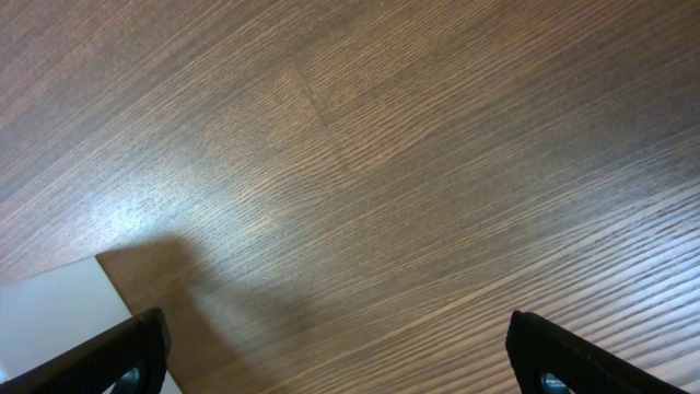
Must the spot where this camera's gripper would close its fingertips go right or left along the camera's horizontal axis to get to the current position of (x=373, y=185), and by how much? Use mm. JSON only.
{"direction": "right", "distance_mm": 21}

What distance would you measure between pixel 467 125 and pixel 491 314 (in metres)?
0.144

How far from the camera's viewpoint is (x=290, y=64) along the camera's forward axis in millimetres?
271

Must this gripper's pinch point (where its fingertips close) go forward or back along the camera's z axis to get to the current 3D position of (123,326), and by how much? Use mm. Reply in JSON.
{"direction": "back", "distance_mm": 17}

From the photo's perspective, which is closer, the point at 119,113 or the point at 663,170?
the point at 663,170

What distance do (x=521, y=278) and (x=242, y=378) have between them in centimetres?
24.9

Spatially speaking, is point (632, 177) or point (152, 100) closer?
point (632, 177)

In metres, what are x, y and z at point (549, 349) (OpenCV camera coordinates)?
(0.044, 0.034, 0.077)

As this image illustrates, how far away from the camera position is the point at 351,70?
0.264m

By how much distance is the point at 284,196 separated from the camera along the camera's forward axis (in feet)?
0.934

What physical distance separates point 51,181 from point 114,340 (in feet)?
1.100

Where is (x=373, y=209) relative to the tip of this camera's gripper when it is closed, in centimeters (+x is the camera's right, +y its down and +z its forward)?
(2.1, -2.4, 17.9)

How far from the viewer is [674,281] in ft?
0.804

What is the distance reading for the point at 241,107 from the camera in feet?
0.926

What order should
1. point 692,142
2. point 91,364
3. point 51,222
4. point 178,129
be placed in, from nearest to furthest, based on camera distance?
point 91,364 < point 692,142 < point 178,129 < point 51,222

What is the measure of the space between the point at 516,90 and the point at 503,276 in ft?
0.443

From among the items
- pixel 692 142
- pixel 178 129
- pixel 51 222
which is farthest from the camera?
pixel 51 222

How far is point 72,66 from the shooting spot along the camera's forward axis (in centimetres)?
30.3

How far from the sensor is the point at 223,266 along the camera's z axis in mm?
302

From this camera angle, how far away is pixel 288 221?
0.941ft

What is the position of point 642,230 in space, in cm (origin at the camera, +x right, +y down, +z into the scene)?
(20.6, 2.4, 24.4)

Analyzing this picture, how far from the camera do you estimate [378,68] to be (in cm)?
26.1

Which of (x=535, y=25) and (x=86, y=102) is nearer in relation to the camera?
(x=535, y=25)

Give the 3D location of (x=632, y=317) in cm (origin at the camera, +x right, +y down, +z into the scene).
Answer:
(20.6, 8.8, 25.2)

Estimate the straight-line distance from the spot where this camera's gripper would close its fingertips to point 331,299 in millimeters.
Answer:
201

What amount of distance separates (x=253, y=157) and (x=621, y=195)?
27.1 centimetres

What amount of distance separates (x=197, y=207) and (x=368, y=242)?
5.78 inches
